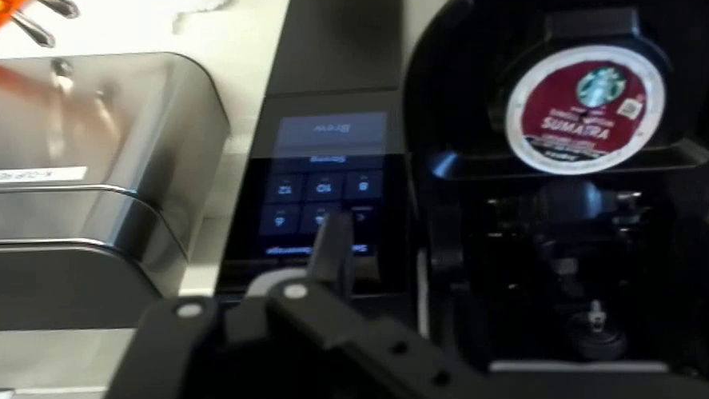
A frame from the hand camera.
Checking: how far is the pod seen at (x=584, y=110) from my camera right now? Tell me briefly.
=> The distance from the camera to the pod seen at (x=584, y=110) is 7.2 in.
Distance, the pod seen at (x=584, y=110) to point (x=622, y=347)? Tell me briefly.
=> Measured point to point, the pod seen at (x=584, y=110) and point (x=622, y=347) are 3.0 in apart.
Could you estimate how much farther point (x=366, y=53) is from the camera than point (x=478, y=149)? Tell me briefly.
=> Depth-wise, point (x=366, y=53) exceeds point (x=478, y=149) by 4.3 in.
